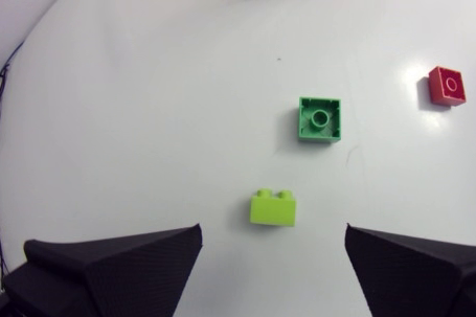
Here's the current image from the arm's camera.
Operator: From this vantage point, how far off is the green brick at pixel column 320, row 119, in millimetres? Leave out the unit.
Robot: 181
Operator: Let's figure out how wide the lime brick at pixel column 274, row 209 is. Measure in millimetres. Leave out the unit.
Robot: 21
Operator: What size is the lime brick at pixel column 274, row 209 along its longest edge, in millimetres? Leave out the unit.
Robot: 31
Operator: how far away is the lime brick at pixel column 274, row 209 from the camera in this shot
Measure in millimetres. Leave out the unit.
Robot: 162
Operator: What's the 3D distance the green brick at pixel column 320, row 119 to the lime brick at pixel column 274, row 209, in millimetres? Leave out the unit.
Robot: 78
